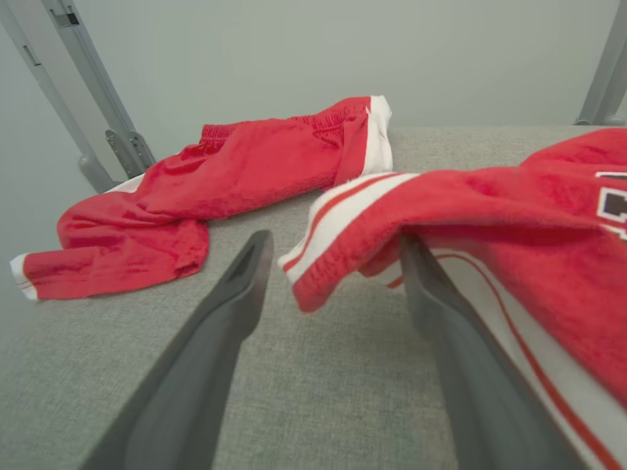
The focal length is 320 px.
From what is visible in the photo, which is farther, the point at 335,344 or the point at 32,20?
the point at 32,20

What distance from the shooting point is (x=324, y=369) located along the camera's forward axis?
158 mm

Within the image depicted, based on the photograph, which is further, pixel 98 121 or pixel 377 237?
pixel 98 121

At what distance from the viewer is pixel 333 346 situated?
16.5 centimetres

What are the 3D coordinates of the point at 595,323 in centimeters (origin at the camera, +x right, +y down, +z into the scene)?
(7.1, 2.3, 7.6)

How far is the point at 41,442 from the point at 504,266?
22.4 cm

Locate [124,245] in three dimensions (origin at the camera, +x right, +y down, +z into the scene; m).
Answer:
(-0.139, 0.008, 0.236)

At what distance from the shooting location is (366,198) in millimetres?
104

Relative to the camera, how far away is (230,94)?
656mm

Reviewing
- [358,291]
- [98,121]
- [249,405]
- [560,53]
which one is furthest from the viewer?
[98,121]

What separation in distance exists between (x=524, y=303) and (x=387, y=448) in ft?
0.285

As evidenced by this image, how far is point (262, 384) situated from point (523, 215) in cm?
13.6

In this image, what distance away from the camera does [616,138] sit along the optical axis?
0.167m

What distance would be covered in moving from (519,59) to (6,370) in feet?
2.405

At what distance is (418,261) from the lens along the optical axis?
0.090m

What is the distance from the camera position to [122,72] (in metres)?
0.665

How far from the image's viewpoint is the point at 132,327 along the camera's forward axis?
0.647ft

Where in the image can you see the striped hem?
[339,222]
